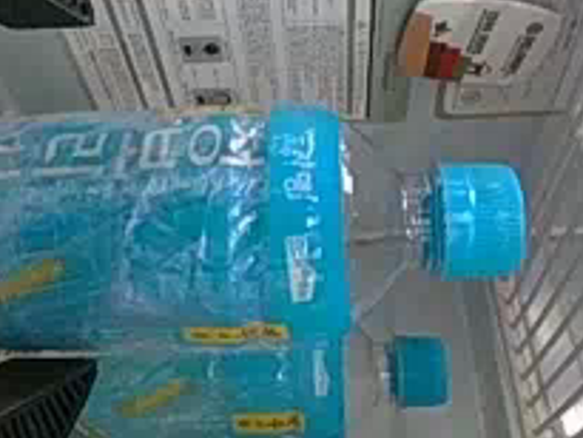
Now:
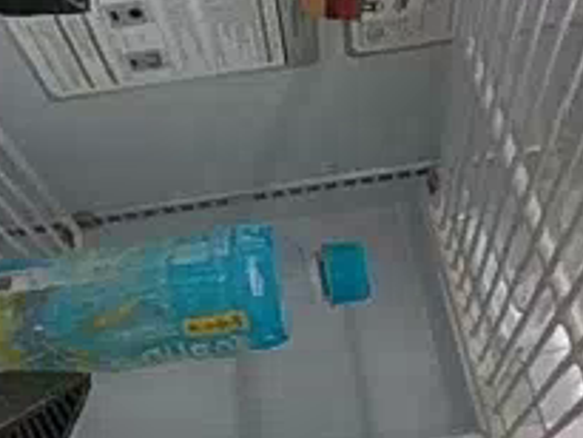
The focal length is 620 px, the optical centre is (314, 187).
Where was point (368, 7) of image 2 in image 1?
[472, 69]
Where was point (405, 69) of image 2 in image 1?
[496, 136]
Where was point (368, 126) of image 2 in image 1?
hidden
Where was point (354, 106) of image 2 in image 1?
[431, 167]
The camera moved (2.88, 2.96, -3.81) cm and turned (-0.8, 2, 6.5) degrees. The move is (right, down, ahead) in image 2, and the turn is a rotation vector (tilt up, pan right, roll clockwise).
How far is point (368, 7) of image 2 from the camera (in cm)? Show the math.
Match in image 1: (472, 69)
Lens distortion: small
Corrected for the turn = (472, 69) rotated by (0.8, -2, -6.5) degrees = (435, 45)
Disparity in x = 435 − 368 = 67 px
Pixels from centre = 435 − 314 = 121 px
Depth = (focal length × move right − pixels from centre × move ahead) / disparity = (620 × 2.88 − 121 × (-3.81)) / 67 = (1785.6 − (-461.01)) / 67 = 2246.61 / 67 = 33.5 cm
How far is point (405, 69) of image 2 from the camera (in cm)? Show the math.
Match in image 1: (496, 136)
Lens distortion: small
Corrected for the turn = (496, 136) rotated by (0.8, -2, -6.5) degrees = (466, 109)
Disparity in x = 466 − 405 = 61 px
Pixels from centre = 466 − 314 = 152 px
Depth = (focal length × move right − pixels from centre × move ahead) / disparity = (620 × 2.88 − 152 × (-3.81)) / 61 = (1785.6 − (-579.12)) / 61 = 2364.72 / 61 = 38.8 cm
